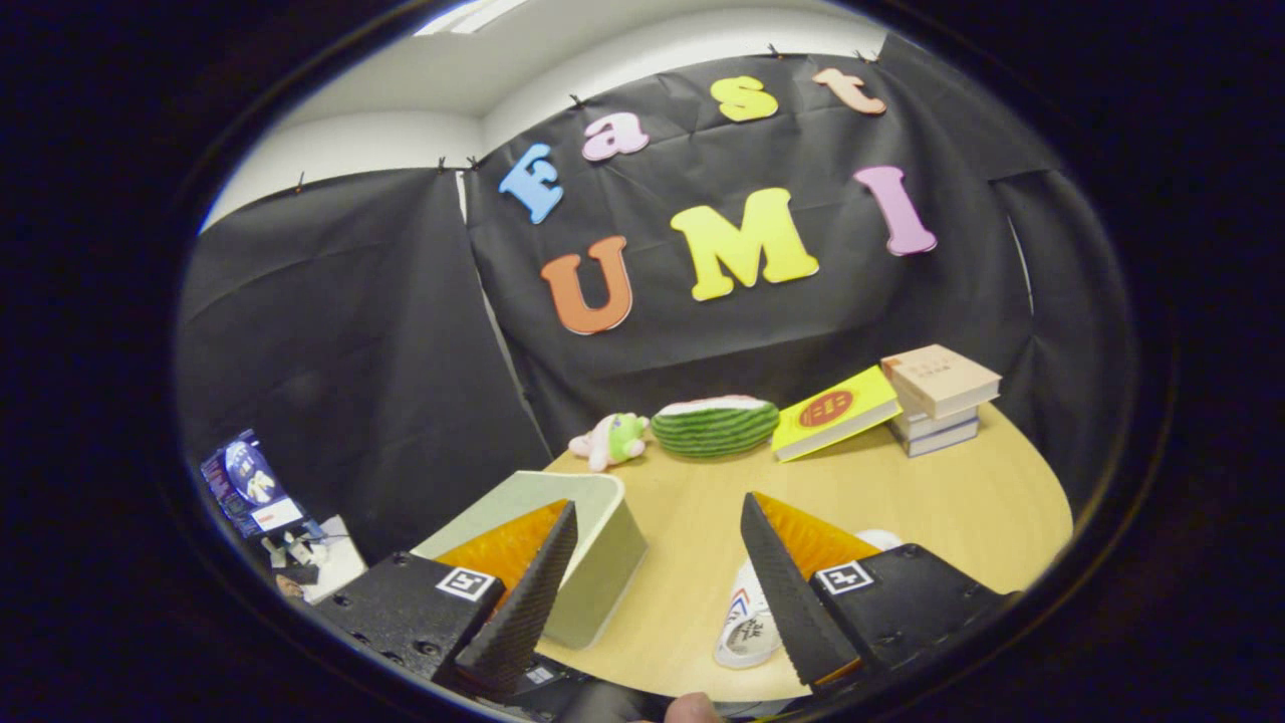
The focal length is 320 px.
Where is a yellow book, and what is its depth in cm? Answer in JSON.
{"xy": [835, 410], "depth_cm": 59.3}
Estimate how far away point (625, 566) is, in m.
0.382
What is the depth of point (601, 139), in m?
0.831
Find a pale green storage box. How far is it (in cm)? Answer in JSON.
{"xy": [592, 542], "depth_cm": 33.4}
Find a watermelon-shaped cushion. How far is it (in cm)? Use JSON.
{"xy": [715, 425], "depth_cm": 66.0}
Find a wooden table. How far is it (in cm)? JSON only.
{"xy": [903, 502], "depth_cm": 35.0}
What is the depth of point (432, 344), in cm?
95.4
